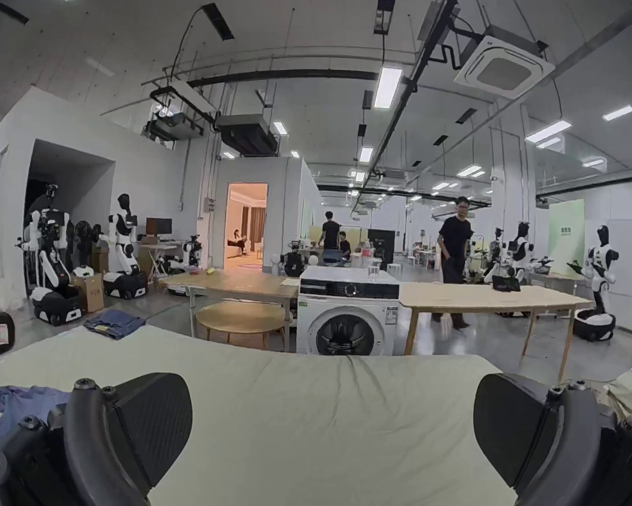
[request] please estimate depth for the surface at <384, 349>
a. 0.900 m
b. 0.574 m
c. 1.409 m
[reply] c.
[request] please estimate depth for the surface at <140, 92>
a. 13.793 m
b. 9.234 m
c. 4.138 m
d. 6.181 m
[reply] c.
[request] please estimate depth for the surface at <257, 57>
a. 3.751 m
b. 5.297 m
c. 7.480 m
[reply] a.
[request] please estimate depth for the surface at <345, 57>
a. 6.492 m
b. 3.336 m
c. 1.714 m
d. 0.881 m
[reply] b.
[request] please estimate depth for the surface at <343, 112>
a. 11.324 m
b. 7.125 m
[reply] b.
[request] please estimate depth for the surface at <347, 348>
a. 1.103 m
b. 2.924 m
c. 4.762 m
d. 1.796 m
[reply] d.
